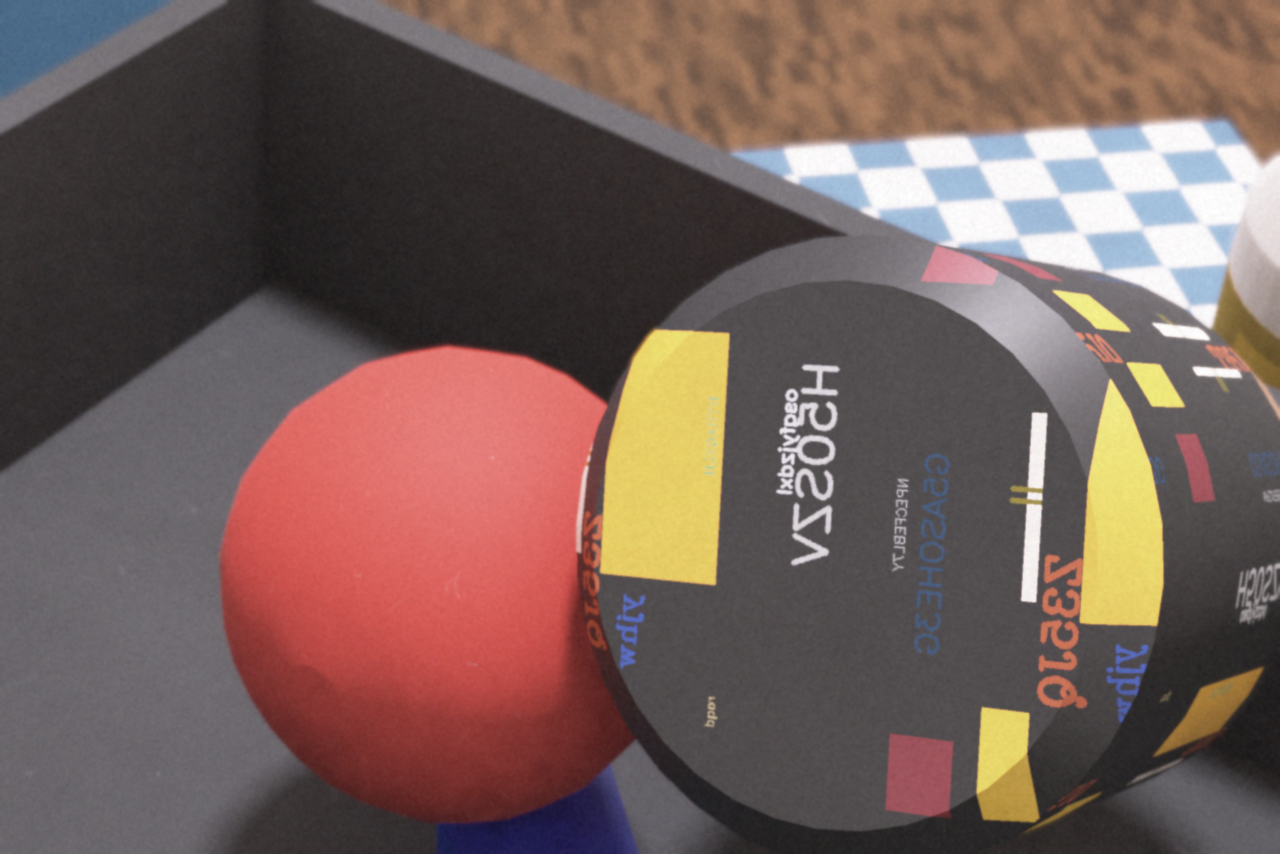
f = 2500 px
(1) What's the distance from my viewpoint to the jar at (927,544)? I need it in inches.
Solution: Approximately 12.0 inches
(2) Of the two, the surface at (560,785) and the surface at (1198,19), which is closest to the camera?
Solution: The surface at (560,785)
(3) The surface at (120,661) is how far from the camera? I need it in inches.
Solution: Approximately 17.4 inches
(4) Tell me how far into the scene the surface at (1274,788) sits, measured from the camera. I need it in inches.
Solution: Approximately 17.1 inches
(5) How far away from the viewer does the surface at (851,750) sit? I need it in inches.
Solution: Approximately 12.2 inches
